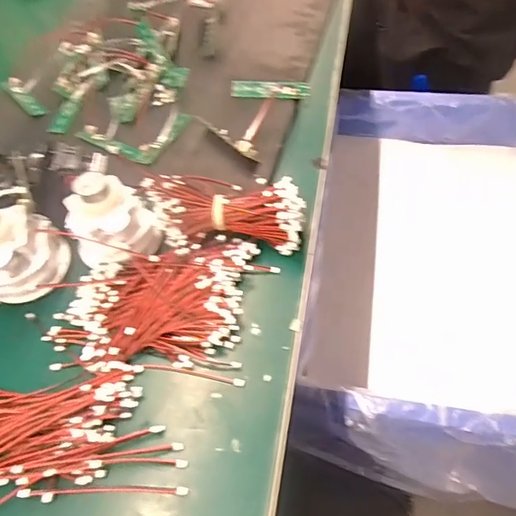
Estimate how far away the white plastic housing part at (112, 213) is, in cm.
37.1
